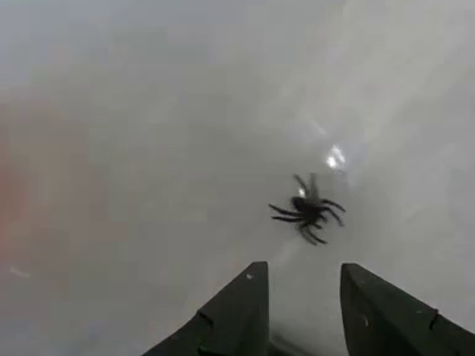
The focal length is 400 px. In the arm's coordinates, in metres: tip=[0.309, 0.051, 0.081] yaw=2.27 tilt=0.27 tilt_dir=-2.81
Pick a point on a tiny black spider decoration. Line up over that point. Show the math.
Tiny black spider decoration: pixel (311, 205)
Going straight down, the gripper lands at: (274, 232)
Offset right in the picture ≈ 0.018 m
Offset up in the picture ≈ 0.014 m
Picture right, in the arm's axes = (cos(yaw), sin(yaw)) = (cos(2.27), sin(2.27)) = (-0.644, 0.765)
Picture up, in the arm's axes = (-sin(yaw), cos(yaw)) = (-0.765, -0.644)
Move = offset right × picture right + offset up × picture up = 0.018 × (-0.644, 0.765) + 0.014 × (-0.765, -0.644) = (-0.022, 0.005) m
Target = tip + move = (0.309, 0.051) + (-0.022, 0.005) = (0.287, 0.056) m
Distance to move = √((-0.022)² + 0.005²) = 0.023 m
Lined up before moving (within 0.02 m)? 0.023 ≥ 0.02, so no
